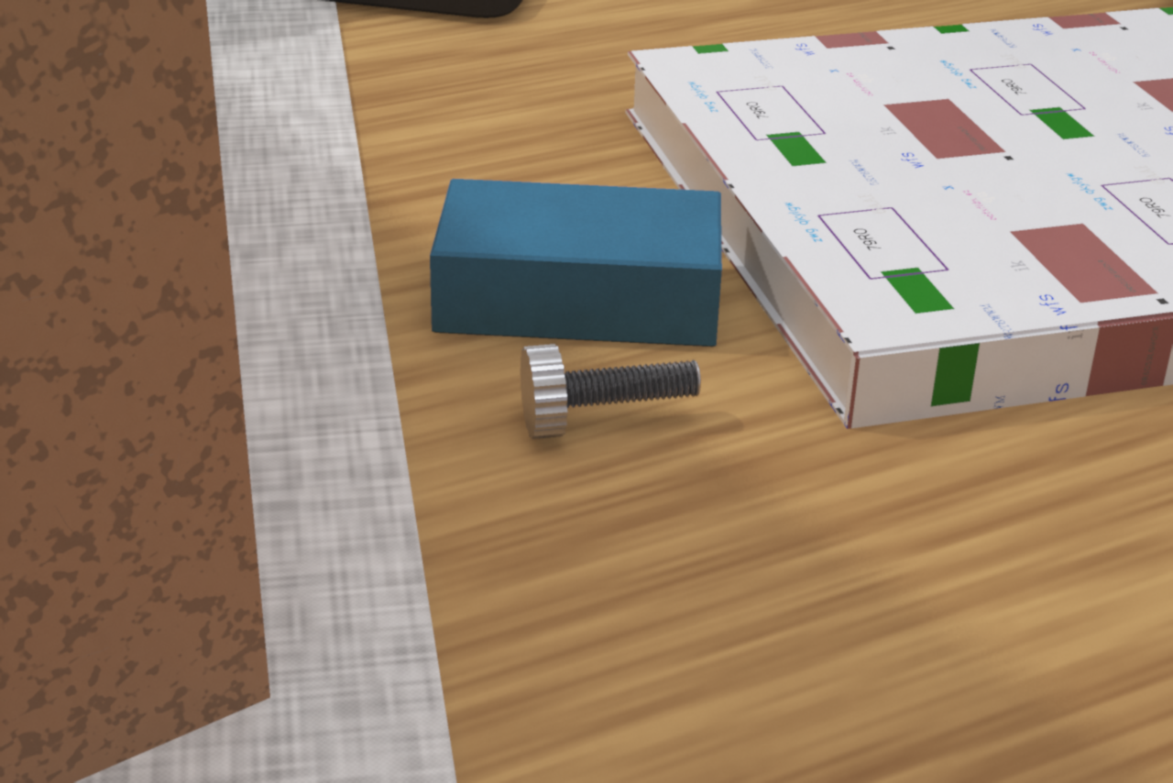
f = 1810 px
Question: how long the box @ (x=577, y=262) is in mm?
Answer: 64 millimeters

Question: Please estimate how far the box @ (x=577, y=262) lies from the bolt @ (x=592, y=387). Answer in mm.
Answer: 38 millimeters

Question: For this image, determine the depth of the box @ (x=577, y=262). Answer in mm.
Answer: 400 millimeters

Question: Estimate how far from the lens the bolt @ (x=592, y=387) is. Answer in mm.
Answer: 373 millimeters

